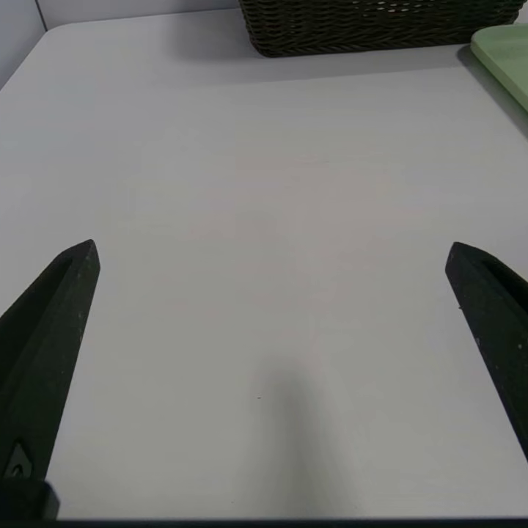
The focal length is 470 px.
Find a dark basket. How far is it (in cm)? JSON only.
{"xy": [295, 26], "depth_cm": 41.9}
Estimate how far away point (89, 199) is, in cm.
31.1
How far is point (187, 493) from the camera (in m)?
0.174
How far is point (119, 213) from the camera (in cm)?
29.8
